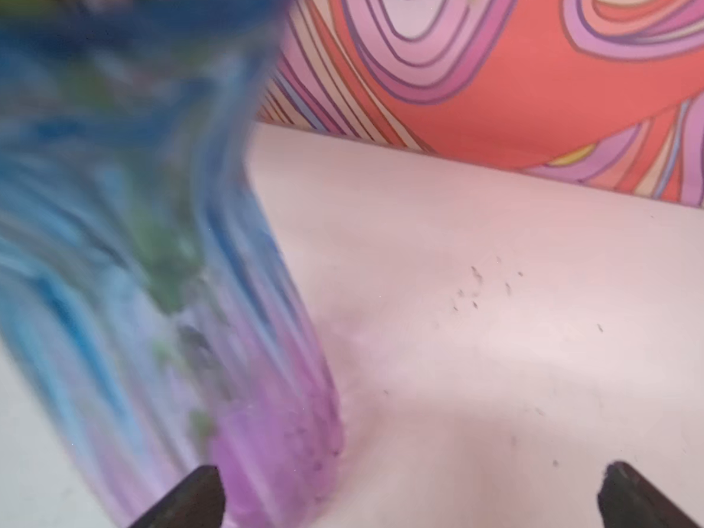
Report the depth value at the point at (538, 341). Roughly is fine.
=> Approximately 28 cm.
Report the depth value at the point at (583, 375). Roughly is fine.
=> Approximately 26 cm.
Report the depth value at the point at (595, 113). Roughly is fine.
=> Approximately 39 cm.
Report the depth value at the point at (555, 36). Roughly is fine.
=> Approximately 36 cm.
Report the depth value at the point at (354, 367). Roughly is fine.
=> Approximately 27 cm.
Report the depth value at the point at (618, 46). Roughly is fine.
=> Approximately 34 cm.
